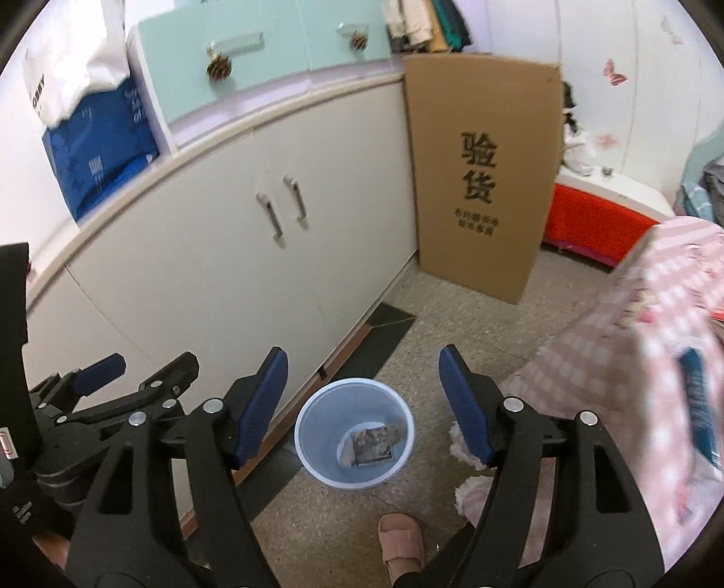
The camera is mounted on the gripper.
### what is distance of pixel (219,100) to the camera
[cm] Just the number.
40.8

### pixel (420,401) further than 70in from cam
no

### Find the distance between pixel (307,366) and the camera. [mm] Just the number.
766

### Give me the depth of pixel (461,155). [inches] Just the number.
27.9

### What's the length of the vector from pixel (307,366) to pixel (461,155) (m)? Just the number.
0.749

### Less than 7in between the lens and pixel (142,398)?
yes

